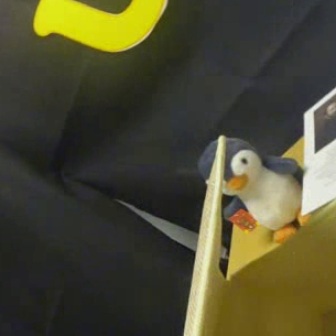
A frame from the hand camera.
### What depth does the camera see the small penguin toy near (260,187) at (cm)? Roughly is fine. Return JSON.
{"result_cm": 60}

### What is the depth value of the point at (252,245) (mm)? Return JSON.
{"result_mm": 772}

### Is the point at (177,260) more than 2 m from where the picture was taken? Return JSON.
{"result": false}

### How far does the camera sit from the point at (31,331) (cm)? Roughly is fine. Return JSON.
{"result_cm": 78}

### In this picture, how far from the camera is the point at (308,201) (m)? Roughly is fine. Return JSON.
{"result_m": 0.51}

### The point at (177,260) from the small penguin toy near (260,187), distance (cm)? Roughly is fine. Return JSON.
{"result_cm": 66}

